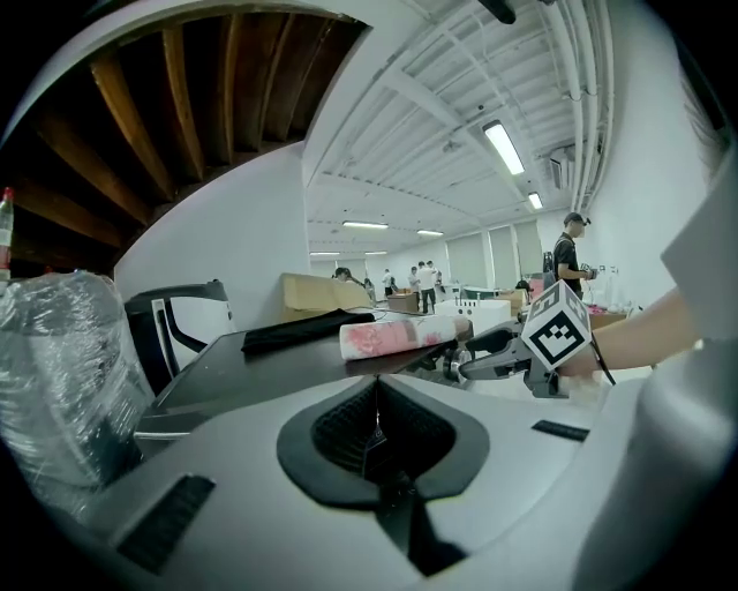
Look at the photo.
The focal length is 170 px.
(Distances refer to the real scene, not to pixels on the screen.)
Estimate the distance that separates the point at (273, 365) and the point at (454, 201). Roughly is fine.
427 cm
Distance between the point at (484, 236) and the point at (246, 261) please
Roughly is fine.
544 cm
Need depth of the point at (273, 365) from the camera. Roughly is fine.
26 cm
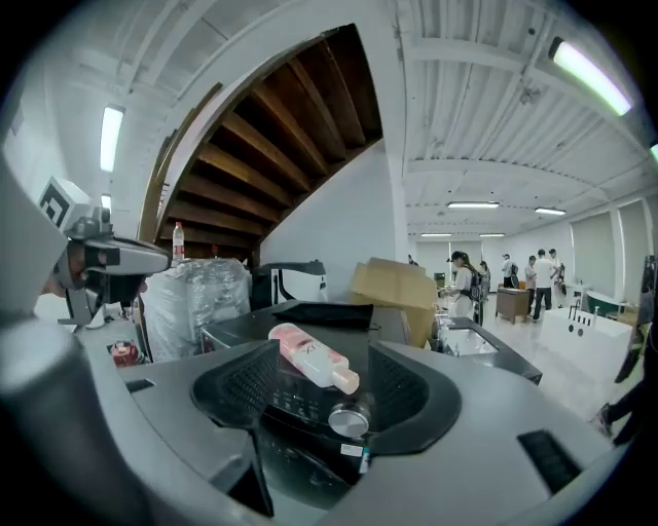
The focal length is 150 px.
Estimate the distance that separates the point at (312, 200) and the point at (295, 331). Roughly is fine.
169 cm
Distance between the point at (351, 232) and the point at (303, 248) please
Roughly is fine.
58 cm
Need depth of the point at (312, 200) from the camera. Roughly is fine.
174 cm
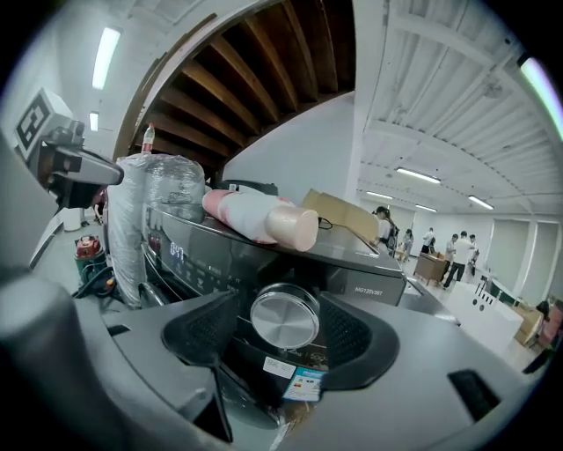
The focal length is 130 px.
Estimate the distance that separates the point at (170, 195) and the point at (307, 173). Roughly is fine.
135 cm
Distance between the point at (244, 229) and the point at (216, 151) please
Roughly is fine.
182 cm
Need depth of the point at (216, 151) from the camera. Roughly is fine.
146 cm
